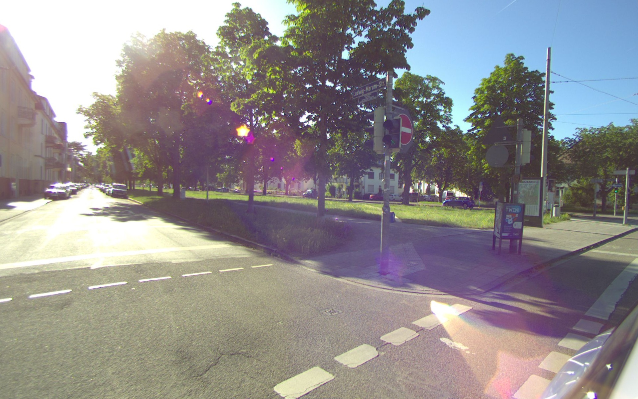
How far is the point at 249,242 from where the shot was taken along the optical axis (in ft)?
32.2

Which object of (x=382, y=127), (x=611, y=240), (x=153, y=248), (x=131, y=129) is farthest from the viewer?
(x=131, y=129)

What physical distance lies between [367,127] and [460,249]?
4186mm

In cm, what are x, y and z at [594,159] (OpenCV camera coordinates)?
(3065, -385, 3616)

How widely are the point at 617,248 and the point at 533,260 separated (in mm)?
4653

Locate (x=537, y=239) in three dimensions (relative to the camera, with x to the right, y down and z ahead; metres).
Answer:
(7.23, 1.38, 10.72)

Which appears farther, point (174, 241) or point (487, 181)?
point (487, 181)

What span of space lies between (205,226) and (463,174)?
47.1m

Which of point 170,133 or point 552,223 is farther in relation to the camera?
point 170,133

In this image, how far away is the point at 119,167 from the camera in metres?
65.4

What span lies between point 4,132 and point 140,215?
71.1 ft

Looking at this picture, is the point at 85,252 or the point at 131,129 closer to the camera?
the point at 85,252

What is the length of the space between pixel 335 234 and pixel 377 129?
169 inches

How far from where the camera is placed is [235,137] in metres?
17.7

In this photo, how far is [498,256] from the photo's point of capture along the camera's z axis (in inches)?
306

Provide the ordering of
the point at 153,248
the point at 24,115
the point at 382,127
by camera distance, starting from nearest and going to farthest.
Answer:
1. the point at 382,127
2. the point at 153,248
3. the point at 24,115

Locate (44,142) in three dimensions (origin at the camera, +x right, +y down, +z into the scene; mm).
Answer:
(-41082, -7770, 50203)

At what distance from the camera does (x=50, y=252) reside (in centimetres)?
756

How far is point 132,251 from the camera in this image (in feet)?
25.5

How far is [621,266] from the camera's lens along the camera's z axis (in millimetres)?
7371

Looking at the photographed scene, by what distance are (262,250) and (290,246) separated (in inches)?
34.6

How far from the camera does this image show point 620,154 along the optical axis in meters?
37.8

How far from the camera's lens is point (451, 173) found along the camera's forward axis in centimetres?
4994
